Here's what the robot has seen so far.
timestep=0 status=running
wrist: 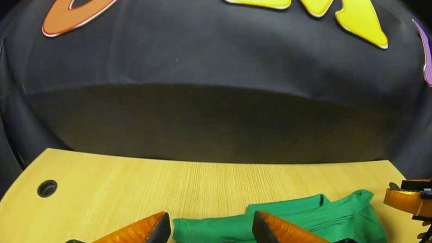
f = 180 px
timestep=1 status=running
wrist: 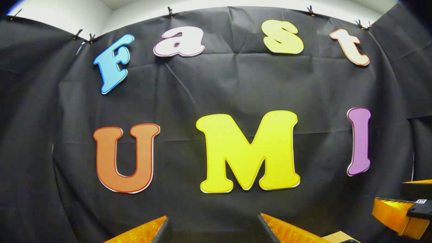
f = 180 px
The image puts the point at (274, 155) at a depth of 48 cm.
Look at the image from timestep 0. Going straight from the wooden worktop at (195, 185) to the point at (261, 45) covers 25 cm.
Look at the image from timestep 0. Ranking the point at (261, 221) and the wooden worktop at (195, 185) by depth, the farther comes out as the wooden worktop at (195, 185).
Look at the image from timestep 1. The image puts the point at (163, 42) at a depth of 57 cm.
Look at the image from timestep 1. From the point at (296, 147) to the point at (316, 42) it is 46 cm.
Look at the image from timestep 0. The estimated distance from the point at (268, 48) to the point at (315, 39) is 7 cm.
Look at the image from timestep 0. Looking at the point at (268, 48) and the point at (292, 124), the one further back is the point at (292, 124).
